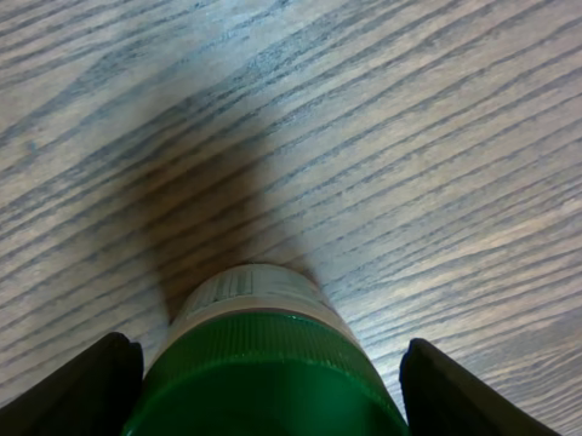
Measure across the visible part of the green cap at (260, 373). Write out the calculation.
Actual size ≈ 5.2 cm
Edges: (148, 373), (377, 373)
Size in the image = 377 - 148 = 229 px
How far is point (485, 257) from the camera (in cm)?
16.9
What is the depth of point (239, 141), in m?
0.145
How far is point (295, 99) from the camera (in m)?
0.144
